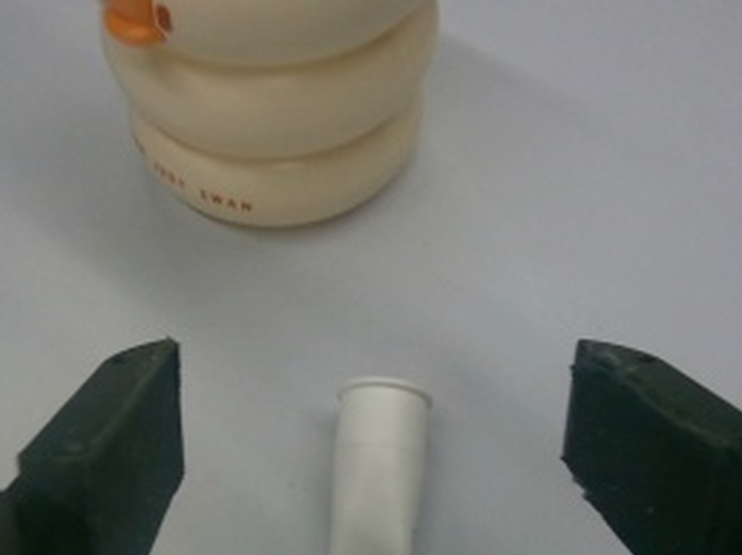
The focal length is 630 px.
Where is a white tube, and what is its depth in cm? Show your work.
Pixel: (383, 404)
Edges: (333, 532), (410, 539)
Span in pixels = sqrt((410 - 333)**2 + (539 - 532)**2) = 77 px
Real span ~ 1.8 cm
Depth = focal length * real span / span in pixels = 630 * 1.8 / 77 = 14.7 cm
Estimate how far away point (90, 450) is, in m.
0.068
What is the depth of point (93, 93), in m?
0.249
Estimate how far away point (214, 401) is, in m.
0.187
